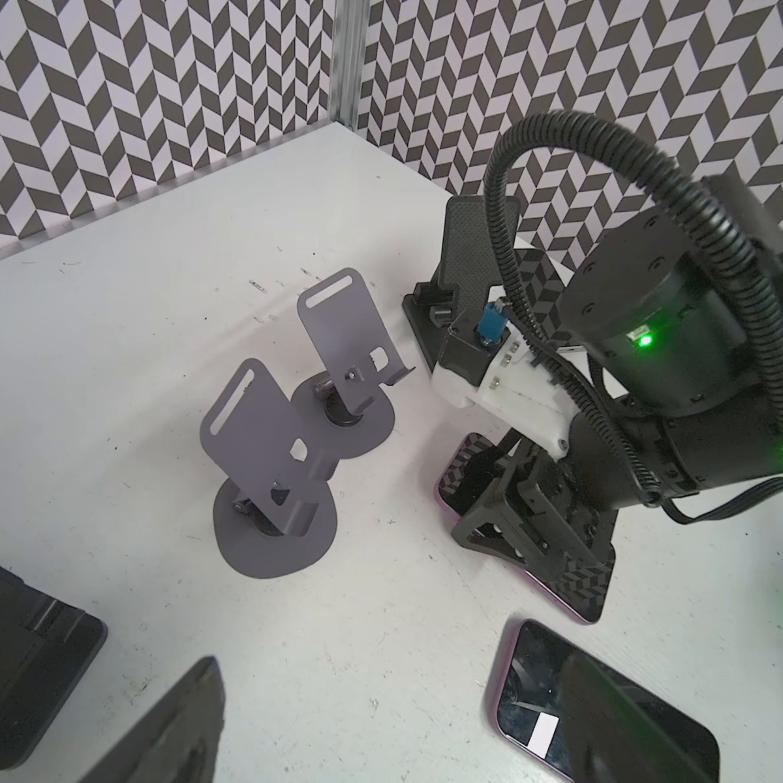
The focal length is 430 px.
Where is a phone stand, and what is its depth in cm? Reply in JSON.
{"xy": [274, 512], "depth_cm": 24.6}
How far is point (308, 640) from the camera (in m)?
0.273
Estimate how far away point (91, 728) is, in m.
0.232
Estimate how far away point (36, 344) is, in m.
0.344
